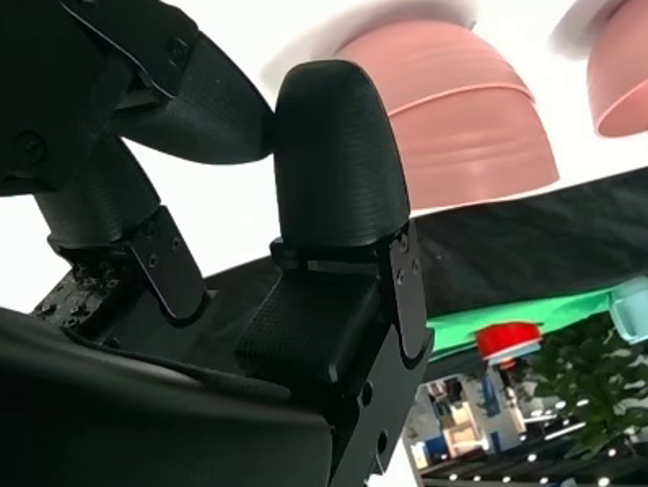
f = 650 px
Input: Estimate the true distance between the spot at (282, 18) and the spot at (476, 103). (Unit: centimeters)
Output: The vector from the spot at (282, 18) to the spot at (476, 103) has a length of 9.4 cm.
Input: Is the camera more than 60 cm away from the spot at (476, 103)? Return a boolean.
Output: False
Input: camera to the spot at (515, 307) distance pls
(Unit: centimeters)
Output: Along the camera's viewing axis, the spot at (515, 307) is 90.2 cm out.
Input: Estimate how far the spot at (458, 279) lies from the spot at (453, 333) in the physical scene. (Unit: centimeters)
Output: distance from the spot at (453, 333) to the spot at (458, 279) is roughly 9.3 cm
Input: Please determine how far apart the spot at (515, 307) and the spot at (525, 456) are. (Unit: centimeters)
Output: The distance separating the spot at (515, 307) and the spot at (525, 456) is roughly 544.1 cm.
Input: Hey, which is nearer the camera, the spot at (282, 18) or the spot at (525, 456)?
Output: Comparing the spot at (282, 18) with the spot at (525, 456), the nearer to the camera is the spot at (282, 18).
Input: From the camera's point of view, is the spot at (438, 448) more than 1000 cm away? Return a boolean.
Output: False
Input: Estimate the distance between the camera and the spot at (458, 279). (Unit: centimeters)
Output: The image puts the spot at (458, 279) at a depth of 89.1 cm.
